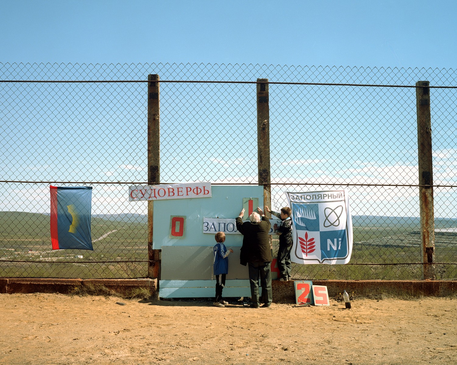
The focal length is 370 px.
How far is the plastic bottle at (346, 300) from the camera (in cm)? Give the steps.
Edge pixels: (344, 290), (349, 308)
True span ≈ 31.3 cm
Span in pixels = √((349 − 344)² + (308 − 290)²) = 19 px
Distance from the camera = focal length × true span ÷ span in pixels = 370 × 31.3 ÷ 19 = 609.5 cm
